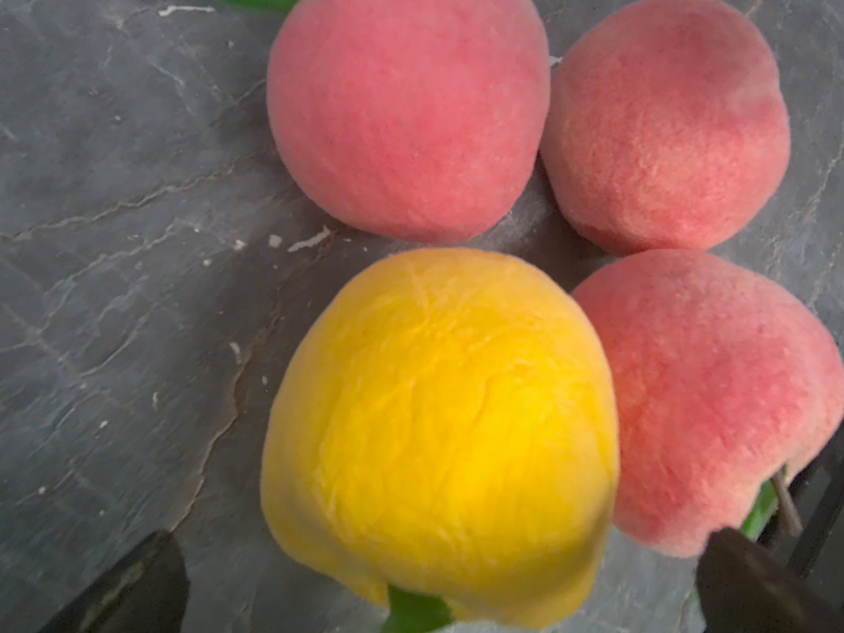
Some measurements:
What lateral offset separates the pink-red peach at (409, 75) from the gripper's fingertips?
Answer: Left by 6 mm
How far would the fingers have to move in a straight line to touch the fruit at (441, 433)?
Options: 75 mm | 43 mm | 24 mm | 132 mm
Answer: 24 mm
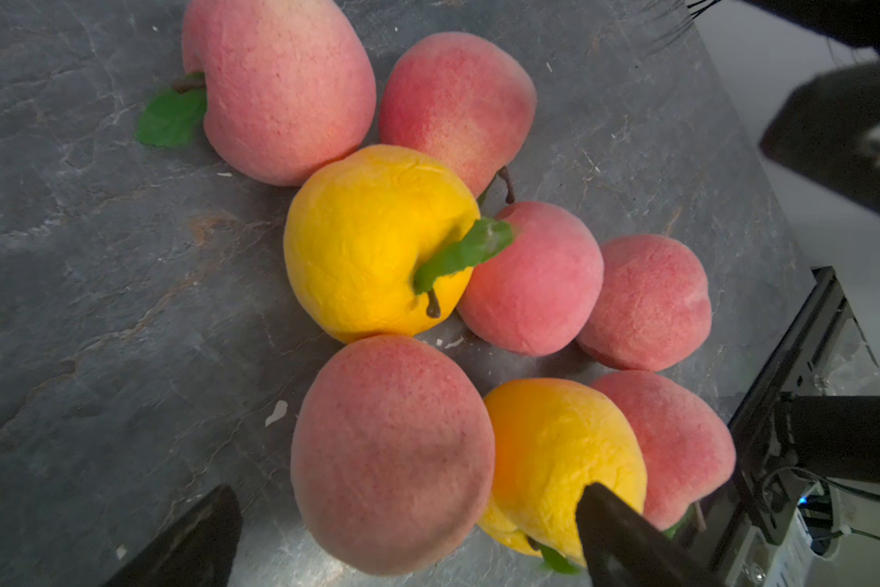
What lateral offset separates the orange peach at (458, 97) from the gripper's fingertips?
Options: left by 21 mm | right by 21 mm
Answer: right by 21 mm
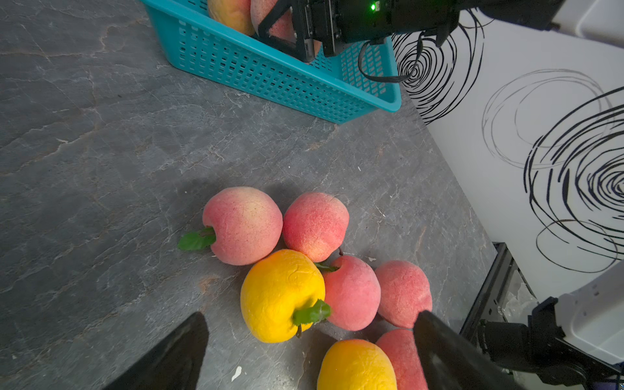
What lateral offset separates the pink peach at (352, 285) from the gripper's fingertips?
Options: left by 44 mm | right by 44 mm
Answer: right by 44 mm
